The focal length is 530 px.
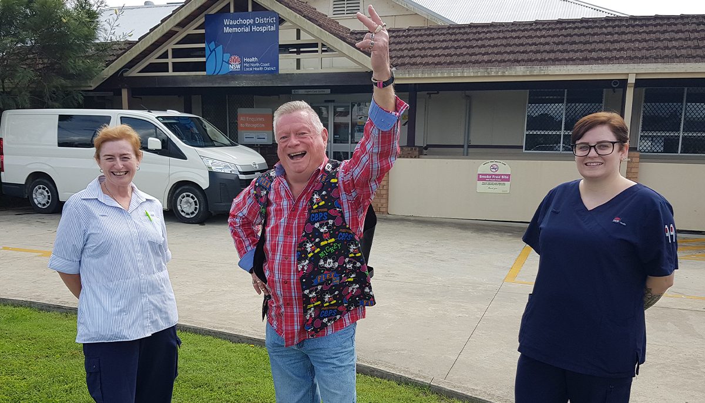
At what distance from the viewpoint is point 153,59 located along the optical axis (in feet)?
39.4

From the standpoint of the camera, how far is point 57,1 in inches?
437

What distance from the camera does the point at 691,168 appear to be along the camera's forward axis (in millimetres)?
9484

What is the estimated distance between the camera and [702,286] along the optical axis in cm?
631

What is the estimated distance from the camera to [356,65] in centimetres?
1134

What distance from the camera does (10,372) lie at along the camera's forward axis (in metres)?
3.68

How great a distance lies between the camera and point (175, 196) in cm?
989

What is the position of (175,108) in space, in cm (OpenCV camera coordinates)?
(-518, -271, 1559)

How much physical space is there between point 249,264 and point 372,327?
2.46 m

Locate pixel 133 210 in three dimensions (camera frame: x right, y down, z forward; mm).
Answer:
(-1094, 42, 2652)

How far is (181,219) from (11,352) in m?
6.09

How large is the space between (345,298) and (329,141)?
12.2 m

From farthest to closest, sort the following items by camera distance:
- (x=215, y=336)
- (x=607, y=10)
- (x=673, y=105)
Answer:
(x=607, y=10) → (x=673, y=105) → (x=215, y=336)

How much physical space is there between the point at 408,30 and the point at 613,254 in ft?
35.3

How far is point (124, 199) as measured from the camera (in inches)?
105

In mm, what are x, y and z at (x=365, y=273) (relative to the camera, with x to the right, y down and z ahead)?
(54, 309, 2281)

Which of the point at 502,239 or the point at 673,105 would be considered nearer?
the point at 502,239

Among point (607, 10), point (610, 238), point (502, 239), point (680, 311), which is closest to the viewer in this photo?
point (610, 238)

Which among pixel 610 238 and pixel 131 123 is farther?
pixel 131 123

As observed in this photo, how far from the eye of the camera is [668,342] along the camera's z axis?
4.45 m

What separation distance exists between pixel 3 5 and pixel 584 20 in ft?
39.0

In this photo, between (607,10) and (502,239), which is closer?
(502,239)

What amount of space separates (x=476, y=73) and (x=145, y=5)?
56.4ft
